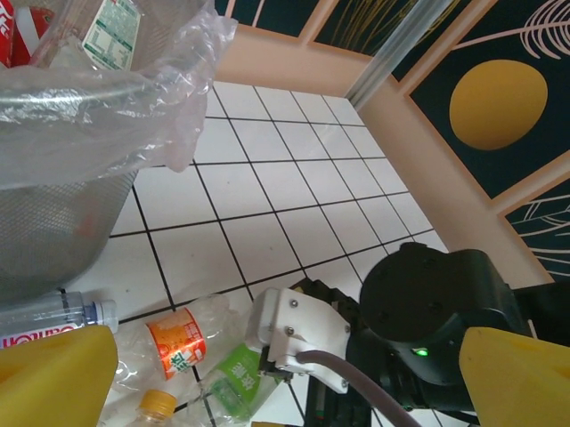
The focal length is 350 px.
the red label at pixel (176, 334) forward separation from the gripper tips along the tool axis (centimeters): 17.4
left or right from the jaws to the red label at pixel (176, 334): left
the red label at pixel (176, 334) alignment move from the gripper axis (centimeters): left by 10.2 / down by 17.2
